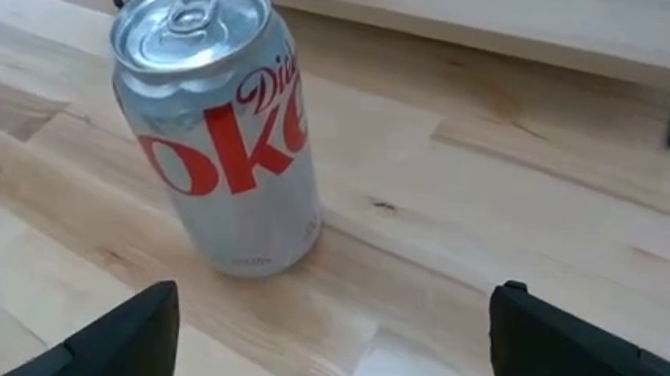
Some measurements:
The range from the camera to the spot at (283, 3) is 33.2 cm.
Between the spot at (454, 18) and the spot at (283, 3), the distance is 11.1 cm.
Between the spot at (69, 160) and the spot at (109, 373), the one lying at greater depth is the spot at (69, 160).
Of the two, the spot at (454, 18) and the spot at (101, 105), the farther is the spot at (101, 105).
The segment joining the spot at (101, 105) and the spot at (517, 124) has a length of 27.1 cm.
